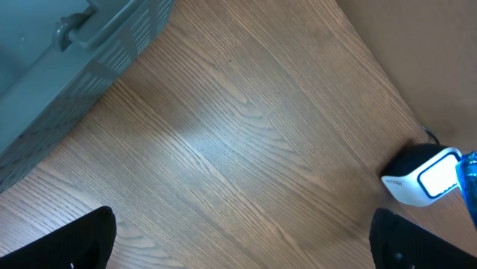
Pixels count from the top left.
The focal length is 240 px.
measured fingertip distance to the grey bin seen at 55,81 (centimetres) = 15.7
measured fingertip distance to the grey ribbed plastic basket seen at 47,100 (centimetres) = 15.5
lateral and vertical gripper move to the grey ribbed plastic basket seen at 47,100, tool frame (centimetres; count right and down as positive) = (-12.9, -2.2)
